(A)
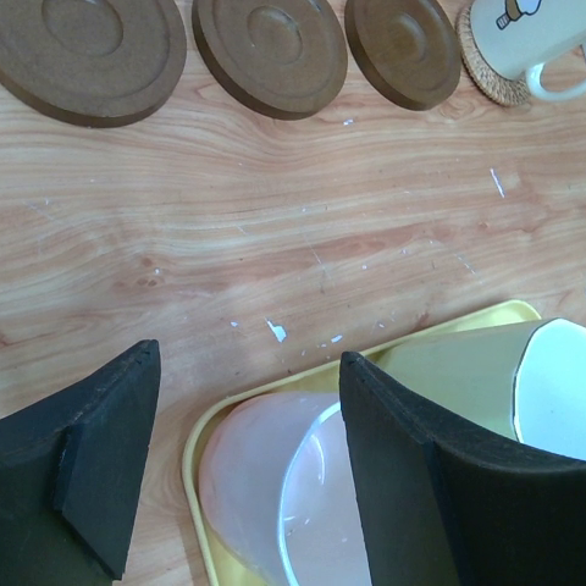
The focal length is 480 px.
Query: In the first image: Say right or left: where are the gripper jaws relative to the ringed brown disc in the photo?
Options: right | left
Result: right
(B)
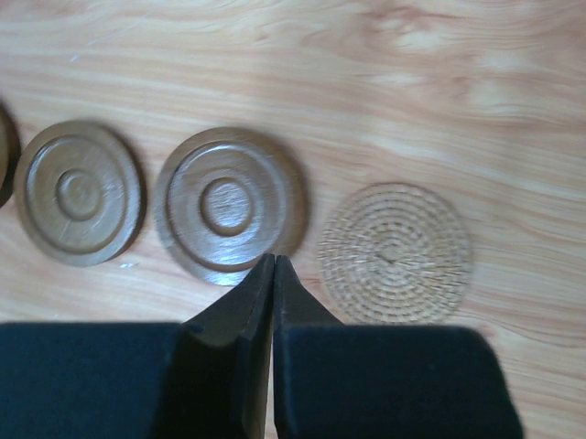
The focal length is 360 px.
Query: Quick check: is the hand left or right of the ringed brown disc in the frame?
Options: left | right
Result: left
